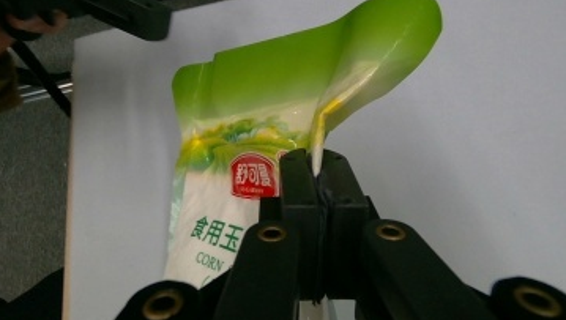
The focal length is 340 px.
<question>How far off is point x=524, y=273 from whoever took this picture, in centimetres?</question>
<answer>About 20.3 centimetres</answer>
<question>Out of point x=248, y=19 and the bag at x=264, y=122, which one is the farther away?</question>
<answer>Point x=248, y=19</answer>
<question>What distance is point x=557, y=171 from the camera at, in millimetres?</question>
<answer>About 228 millimetres</answer>
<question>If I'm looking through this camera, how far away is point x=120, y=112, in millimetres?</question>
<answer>About 277 millimetres</answer>
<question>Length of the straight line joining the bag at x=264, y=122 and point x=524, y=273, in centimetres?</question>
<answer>About 18.1 centimetres</answer>
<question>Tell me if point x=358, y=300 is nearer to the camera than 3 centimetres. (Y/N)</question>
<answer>N</answer>
